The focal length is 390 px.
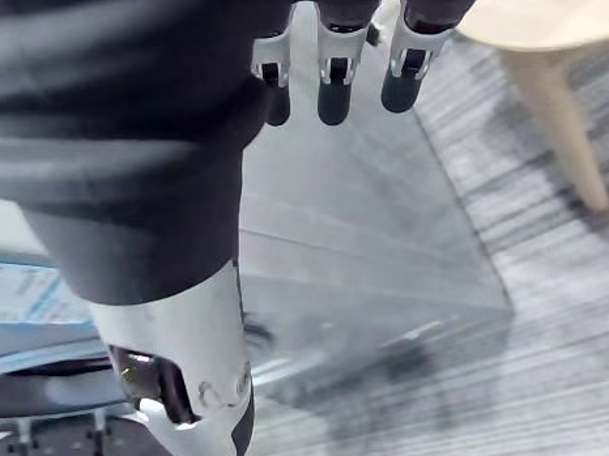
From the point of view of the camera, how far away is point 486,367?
0.602 m

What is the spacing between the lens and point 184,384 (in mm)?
88

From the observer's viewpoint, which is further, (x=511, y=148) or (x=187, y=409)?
(x=511, y=148)

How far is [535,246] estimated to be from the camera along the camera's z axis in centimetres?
58.0

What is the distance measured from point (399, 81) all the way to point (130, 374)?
4.91 inches

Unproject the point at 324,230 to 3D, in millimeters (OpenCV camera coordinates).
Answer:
(16, 1, 316)

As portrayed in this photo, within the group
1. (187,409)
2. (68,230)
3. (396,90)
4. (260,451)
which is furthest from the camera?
(260,451)

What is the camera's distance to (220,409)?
0.095m

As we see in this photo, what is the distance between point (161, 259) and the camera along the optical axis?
2.74 inches

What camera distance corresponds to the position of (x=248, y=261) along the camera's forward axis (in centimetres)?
24.5

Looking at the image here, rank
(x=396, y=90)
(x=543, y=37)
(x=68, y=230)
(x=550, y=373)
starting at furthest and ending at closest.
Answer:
(x=550, y=373)
(x=543, y=37)
(x=396, y=90)
(x=68, y=230)

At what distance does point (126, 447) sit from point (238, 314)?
594 millimetres

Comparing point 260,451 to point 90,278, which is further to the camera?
point 260,451

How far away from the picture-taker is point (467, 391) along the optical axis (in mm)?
618

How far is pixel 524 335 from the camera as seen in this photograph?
57.4 centimetres

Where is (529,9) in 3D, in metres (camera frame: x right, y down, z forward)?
(0.122, -0.119, 0.213)

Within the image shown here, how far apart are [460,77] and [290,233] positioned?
579mm

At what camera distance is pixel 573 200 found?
556mm

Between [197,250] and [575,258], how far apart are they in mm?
608

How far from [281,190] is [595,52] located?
54.3cm

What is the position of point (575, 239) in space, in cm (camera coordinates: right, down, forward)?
(36.3, 1.5, 54.7)

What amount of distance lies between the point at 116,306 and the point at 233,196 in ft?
0.097

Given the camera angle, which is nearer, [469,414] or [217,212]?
[217,212]
